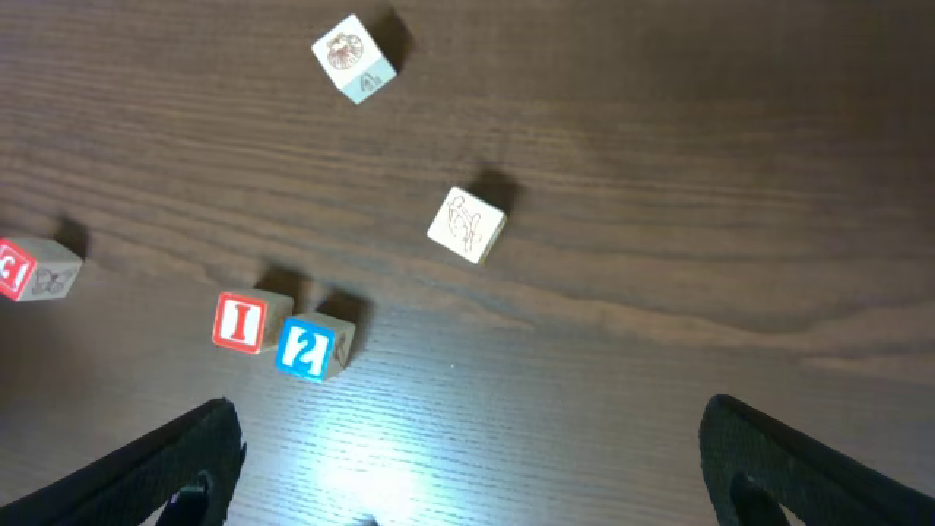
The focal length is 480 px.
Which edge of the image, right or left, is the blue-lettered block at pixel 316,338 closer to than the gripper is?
left
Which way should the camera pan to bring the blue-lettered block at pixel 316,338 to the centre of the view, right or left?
left
